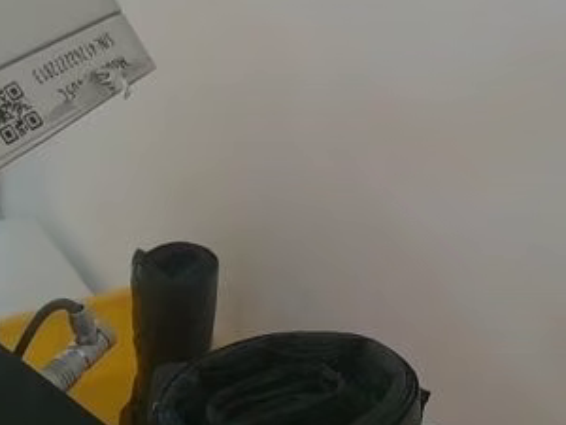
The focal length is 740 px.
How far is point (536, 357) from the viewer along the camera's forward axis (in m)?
0.284

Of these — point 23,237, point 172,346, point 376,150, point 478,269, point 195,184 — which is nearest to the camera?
point 478,269

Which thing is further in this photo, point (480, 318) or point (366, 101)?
point (366, 101)

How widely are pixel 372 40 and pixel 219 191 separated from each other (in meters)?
0.166

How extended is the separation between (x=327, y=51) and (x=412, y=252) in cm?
10.5

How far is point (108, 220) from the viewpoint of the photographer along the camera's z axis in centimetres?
63.0

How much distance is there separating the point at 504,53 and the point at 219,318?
27.9cm

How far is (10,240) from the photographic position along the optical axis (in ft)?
2.357

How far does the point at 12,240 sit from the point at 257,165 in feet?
1.275

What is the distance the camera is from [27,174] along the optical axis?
806mm

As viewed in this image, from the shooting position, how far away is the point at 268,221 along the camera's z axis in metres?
0.428

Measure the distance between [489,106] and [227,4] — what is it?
0.196 metres

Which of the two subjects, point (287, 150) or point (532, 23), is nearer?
point (532, 23)

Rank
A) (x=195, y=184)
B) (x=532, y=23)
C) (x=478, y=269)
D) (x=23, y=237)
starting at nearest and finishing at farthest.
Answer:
(x=532, y=23)
(x=478, y=269)
(x=195, y=184)
(x=23, y=237)

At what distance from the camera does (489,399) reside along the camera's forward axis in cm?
30.7

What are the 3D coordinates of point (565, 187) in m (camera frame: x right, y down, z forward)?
(0.099, -0.008, 0.265)

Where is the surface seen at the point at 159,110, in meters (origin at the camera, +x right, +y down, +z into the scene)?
(-0.087, -0.071, 0.520)

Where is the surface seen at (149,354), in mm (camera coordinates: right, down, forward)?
(-74, 79, 408)

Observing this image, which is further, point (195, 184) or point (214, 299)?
point (195, 184)

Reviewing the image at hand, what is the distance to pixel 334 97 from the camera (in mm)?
363

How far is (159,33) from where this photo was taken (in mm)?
502

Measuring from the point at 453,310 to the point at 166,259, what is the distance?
163 mm

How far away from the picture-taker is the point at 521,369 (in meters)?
0.291
